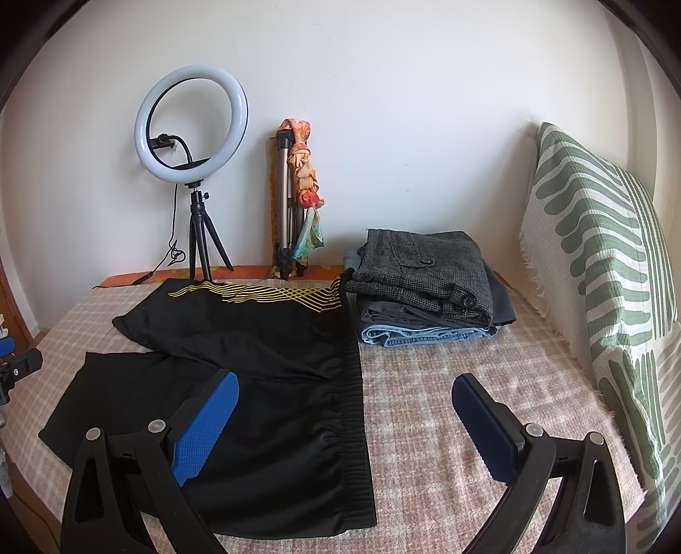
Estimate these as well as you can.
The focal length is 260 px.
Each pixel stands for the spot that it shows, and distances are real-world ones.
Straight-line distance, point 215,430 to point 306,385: 23 cm.
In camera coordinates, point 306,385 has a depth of 30 cm.
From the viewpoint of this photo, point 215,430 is 8 cm away.
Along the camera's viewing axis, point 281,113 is 43 cm out.
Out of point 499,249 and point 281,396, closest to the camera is point 281,396.
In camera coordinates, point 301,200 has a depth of 46 cm.
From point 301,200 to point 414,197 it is 24 cm.
